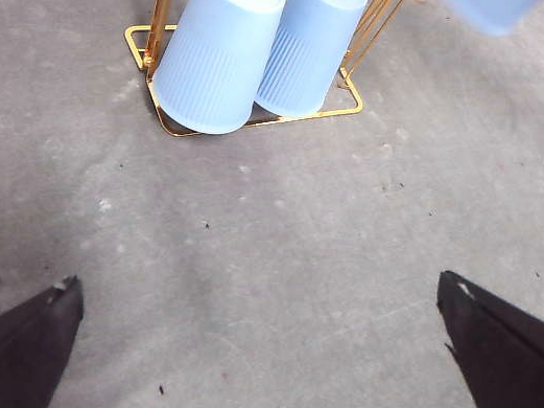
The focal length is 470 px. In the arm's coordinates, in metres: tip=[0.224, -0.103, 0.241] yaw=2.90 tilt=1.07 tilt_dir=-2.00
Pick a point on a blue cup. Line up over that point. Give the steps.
Blue cup: at (327, 1)
Where the gripper would land: below the image
Error right in the image ≈ 0.066 m
Error up in the image ≈ 0.250 m
Image right, in the arm's axes = (cos(yaw), sin(yaw)) = (cos(2.90), sin(2.90)) = (-0.971, 0.239)
Image up, in the arm's axes = (-sin(yaw), cos(yaw)) = (-0.239, -0.971)
Move = error right × image right + error up × image up = 0.066 × (-0.971, 0.239) + 0.250 × (-0.239, -0.971) = (-0.124, -0.227) m
Goal = tip + move = (0.224, -0.103) + (-0.124, -0.227) = (0.100, -0.330) m
Length of the move = √((-0.124)² + (-0.227)²) = 0.259 m
Lined up to begin with (within 0.02 m)? 0.259 ≥ 0.02, so no
